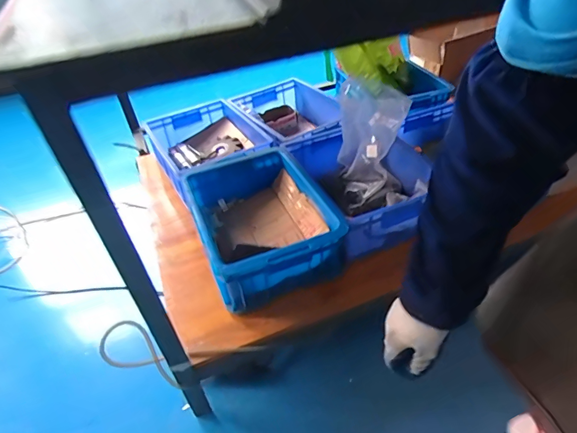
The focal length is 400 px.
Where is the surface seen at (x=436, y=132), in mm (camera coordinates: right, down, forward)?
(486, -275, 1322)

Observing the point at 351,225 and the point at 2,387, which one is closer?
the point at 351,225

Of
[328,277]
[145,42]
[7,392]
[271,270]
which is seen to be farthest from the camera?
[7,392]

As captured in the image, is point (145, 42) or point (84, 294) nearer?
point (145, 42)

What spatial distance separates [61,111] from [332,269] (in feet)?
2.122

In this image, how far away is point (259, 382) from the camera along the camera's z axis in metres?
0.933

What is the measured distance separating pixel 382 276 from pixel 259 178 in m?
0.456

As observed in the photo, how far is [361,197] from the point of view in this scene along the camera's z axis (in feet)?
3.590

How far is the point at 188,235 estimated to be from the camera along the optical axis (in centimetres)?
113.5

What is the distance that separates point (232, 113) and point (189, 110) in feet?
0.502

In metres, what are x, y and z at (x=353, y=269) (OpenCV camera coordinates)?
(0.152, 0.124, 0.938)

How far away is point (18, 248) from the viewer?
4.689 feet

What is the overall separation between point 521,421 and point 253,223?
730 millimetres

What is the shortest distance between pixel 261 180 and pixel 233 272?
43.7cm

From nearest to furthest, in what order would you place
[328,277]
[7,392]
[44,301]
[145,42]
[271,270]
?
[145,42] → [271,270] → [328,277] → [7,392] → [44,301]

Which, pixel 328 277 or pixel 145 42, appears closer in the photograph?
pixel 145 42

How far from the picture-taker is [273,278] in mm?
856

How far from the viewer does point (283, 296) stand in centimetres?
91.1

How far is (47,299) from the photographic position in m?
1.176

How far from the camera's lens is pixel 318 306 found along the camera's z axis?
0.897 metres

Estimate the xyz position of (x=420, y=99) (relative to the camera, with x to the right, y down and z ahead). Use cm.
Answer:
(44.4, -39.2, 135.0)

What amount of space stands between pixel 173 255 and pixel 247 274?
303 mm

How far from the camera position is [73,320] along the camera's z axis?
114.6cm
